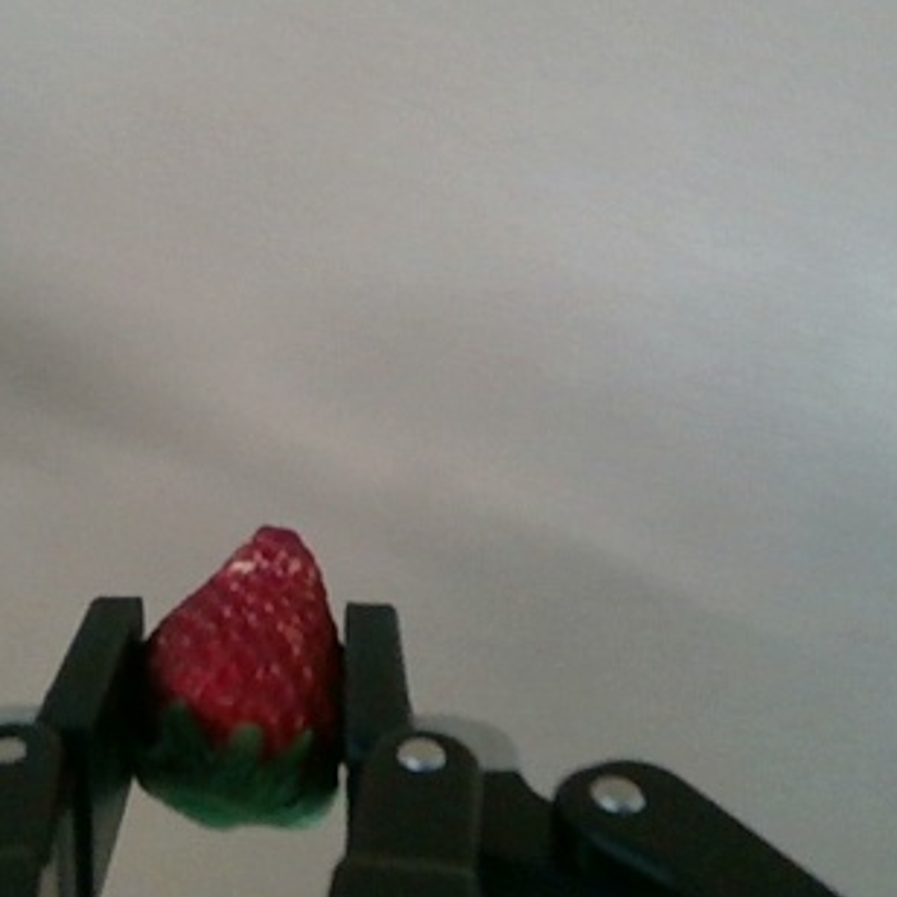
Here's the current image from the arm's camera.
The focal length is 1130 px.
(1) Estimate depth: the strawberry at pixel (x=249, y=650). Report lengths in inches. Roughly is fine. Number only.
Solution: 6
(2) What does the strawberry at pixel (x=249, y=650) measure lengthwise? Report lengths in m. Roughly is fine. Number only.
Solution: 0.03
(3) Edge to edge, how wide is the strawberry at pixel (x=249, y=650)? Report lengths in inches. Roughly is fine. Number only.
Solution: 1
